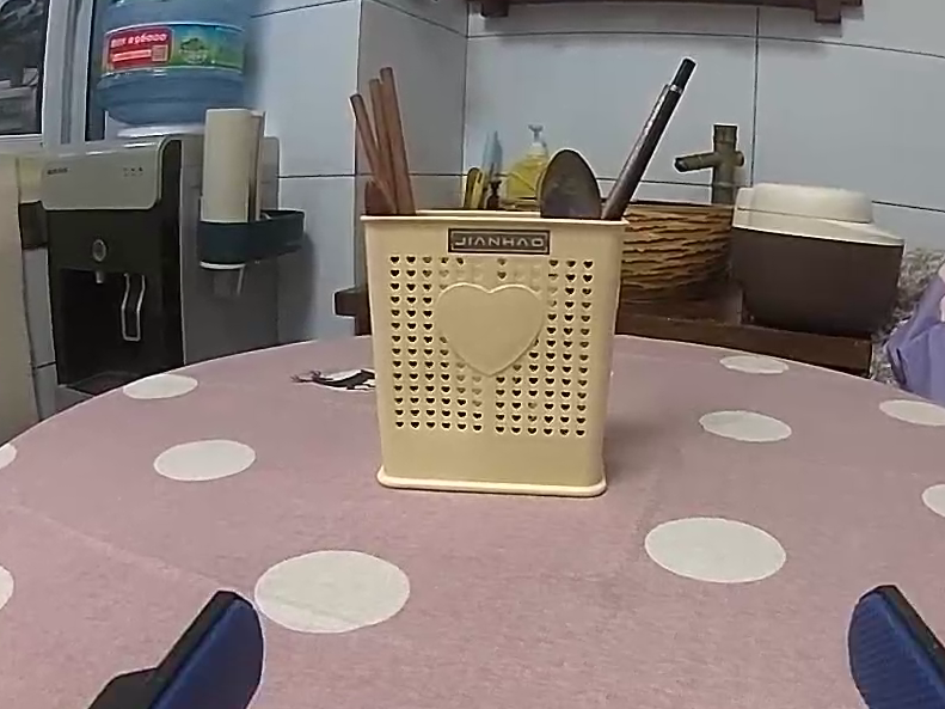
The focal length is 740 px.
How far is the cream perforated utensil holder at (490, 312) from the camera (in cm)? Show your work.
Physical span: about 15.6 cm
Edge pixels: (480, 490), (493, 213)
Span in the image = sqrt((493 - 480)^2 + (490 - 213)^2) = 277 px
Distance from the camera = focal length * physical span / span in the image = 740 * 15.6 / 277 = 41.7 cm
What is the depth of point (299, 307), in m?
1.214
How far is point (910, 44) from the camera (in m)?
1.155
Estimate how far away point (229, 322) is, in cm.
110.2
